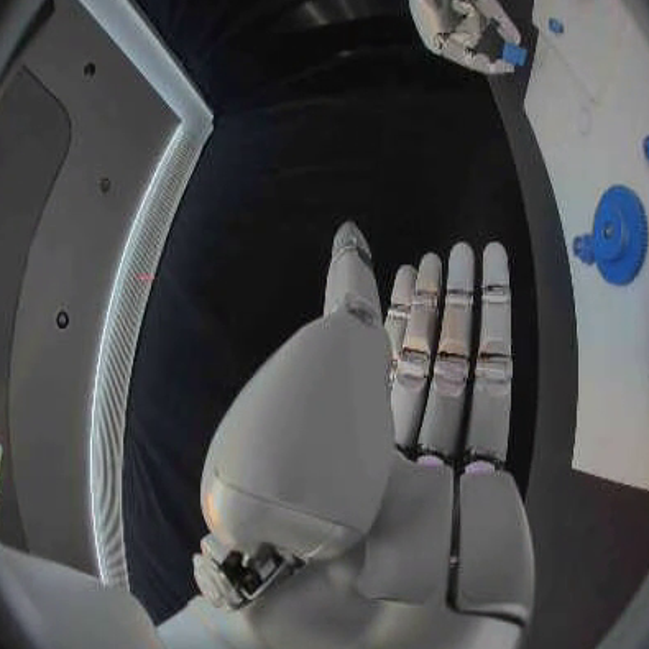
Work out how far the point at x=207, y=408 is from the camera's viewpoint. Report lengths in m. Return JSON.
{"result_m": 0.749}
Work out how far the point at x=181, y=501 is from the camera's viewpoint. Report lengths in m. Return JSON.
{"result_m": 0.710}
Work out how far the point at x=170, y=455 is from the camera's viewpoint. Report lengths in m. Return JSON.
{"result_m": 0.776}
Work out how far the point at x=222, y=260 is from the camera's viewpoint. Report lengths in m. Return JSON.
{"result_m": 0.885}
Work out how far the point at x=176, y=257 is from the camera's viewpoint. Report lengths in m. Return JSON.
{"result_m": 1.045}
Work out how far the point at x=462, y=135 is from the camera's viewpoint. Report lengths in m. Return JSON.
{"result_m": 0.598}
